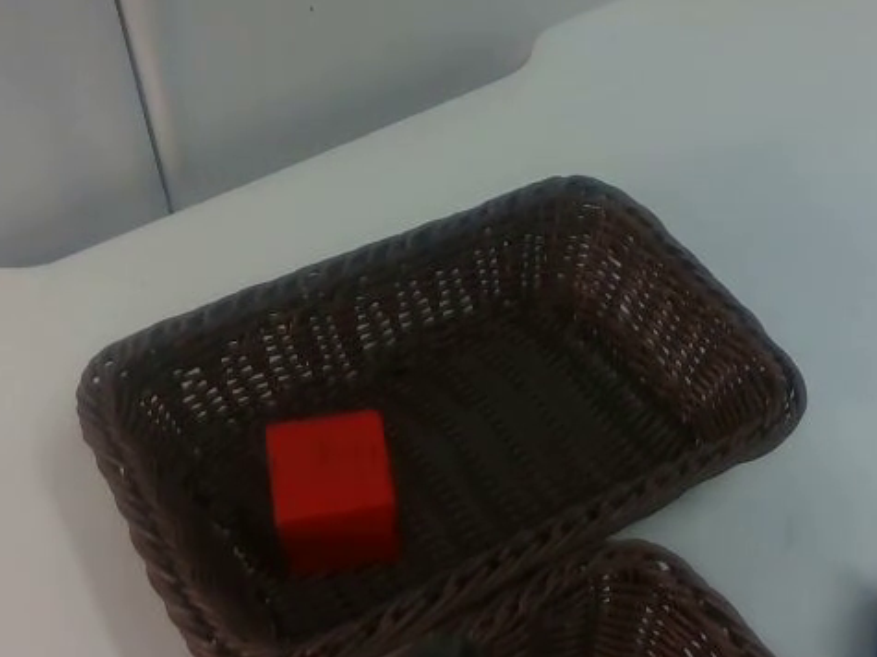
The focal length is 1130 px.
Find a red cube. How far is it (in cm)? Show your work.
Pixel: (327, 462)
Edge pixels: (321, 418), (343, 568)
Span in the image = √((343 − 321)² + (568 − 418)²) = 152 px
True span ≈ 6.7 cm
Depth = focal length × true span ÷ span in the image = 1130 × 6.7 ÷ 152 = 49.8 cm
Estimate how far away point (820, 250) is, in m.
0.670
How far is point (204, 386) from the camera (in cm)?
53.2
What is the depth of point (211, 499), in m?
0.526
